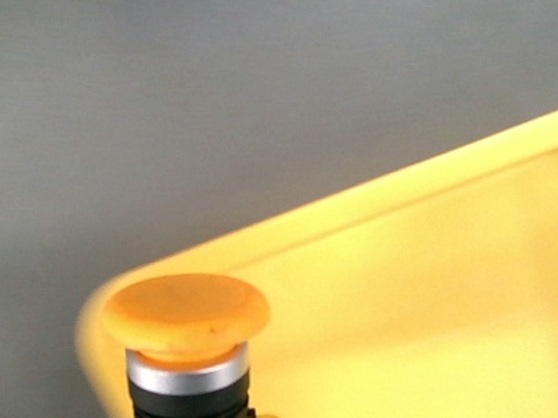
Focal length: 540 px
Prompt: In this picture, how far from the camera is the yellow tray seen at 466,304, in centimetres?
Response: 26.9 centimetres

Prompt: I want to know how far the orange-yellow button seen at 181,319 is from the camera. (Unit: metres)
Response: 0.121 metres

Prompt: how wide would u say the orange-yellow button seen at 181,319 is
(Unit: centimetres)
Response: 3.7 centimetres

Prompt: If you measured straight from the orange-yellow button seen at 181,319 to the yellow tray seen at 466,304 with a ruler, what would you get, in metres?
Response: 0.197 metres

